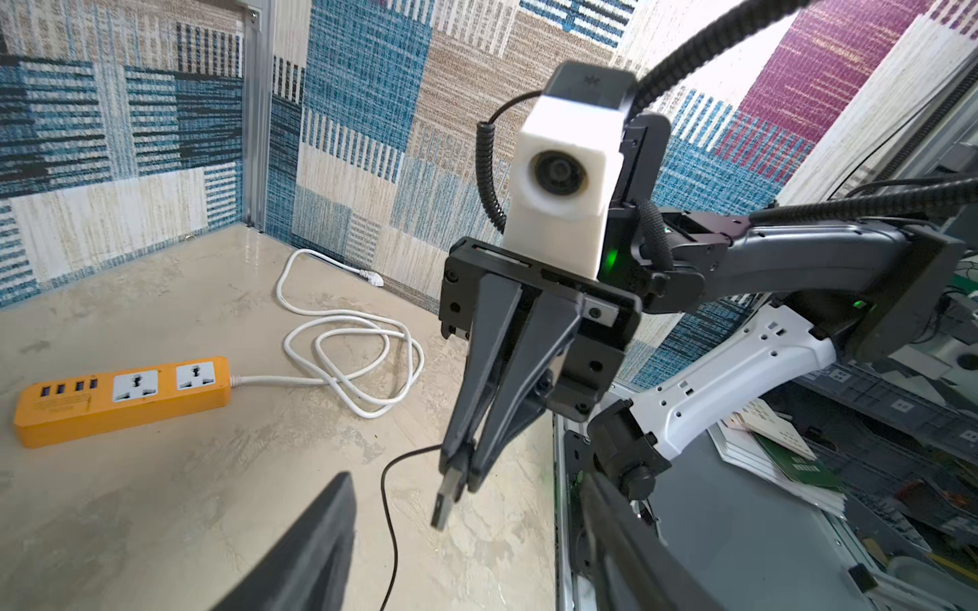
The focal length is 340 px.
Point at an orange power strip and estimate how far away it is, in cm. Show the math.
Pixel: (83, 406)
Edge pixels: (116, 372), (128, 427)
Size in the image = √((128 − 116)² + (427 − 372)²) = 56 px
Physical size ≈ 5.5 cm
Distance = focal length × physical size ÷ size in the image = 340 × 5.5 ÷ 56 = 33.4 cm
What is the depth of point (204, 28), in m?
0.527
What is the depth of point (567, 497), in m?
0.466
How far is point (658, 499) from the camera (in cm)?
51.9
